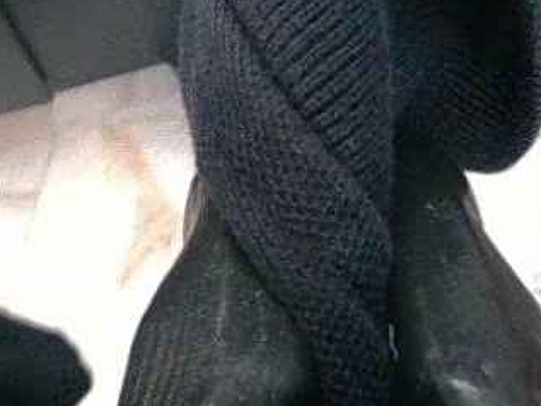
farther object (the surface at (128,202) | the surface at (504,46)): the surface at (128,202)
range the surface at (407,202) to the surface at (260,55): 2.2 cm
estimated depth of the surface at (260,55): 6.1 cm
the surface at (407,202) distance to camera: 7.1 cm
